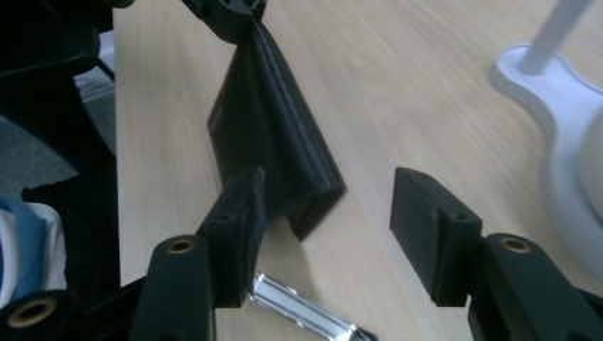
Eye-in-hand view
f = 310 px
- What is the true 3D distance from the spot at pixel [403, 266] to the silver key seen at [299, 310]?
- Around 78 millimeters
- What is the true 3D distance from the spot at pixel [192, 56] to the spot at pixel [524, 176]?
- Around 338 millimeters
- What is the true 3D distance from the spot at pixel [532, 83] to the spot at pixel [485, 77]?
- Around 38 millimeters
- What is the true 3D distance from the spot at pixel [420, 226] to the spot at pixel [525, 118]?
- Around 248 millimeters
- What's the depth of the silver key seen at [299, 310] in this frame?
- Around 189 millimeters
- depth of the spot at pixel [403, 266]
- Around 213 millimeters
